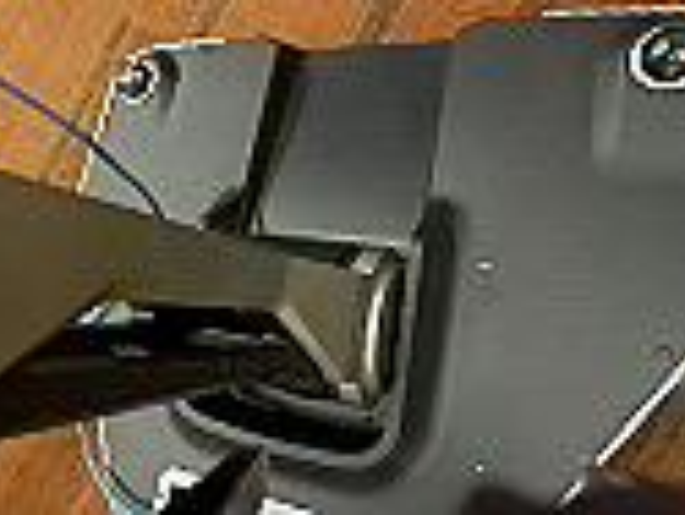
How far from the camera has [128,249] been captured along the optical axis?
0.207 meters

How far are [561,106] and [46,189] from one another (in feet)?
1.225

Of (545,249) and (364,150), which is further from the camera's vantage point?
(364,150)

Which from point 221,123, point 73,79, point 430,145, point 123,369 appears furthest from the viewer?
point 73,79

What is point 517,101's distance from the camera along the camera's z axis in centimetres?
41.3

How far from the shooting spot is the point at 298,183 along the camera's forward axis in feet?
1.698

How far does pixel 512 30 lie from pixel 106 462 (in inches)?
22.47

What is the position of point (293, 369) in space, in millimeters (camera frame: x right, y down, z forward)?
(-33, 75, 332)

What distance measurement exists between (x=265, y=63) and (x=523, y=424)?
42.9cm

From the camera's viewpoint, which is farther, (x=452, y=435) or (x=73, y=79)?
(x=73, y=79)

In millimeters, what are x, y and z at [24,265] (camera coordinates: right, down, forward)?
(-112, 3, 175)

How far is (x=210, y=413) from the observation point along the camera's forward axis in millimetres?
462

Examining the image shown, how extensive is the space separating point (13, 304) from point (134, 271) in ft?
0.168

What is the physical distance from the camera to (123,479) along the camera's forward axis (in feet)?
1.700

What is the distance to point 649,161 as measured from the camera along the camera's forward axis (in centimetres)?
37.1

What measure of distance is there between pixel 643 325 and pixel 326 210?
0.947ft

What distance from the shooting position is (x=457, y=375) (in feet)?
1.261

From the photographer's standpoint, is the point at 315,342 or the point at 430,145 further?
the point at 430,145

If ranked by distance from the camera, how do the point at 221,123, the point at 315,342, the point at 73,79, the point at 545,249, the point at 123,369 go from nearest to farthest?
the point at 123,369 < the point at 315,342 < the point at 545,249 < the point at 221,123 < the point at 73,79

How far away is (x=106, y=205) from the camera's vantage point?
20.0cm

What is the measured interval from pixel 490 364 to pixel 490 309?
0.139 feet

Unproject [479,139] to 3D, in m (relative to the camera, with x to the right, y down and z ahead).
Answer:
(0.115, -0.099, 0.412)

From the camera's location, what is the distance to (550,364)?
0.369 m
